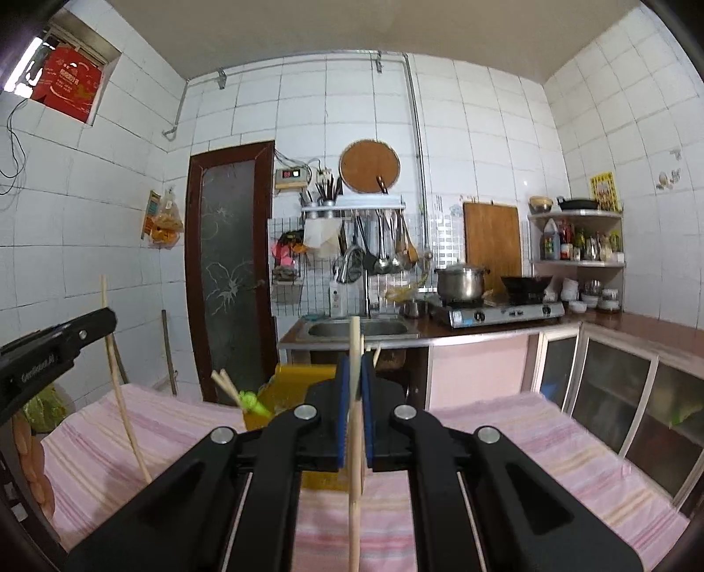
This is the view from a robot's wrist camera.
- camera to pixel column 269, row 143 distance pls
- The camera is 5.0 feet from pixel column 269, row 143.
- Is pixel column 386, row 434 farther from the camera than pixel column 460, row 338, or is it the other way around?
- Farther: pixel column 460, row 338
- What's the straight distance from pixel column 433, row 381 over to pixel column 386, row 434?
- 3.7 feet or so.
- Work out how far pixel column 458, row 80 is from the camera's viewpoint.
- Roughly 4.9 feet from the viewpoint.
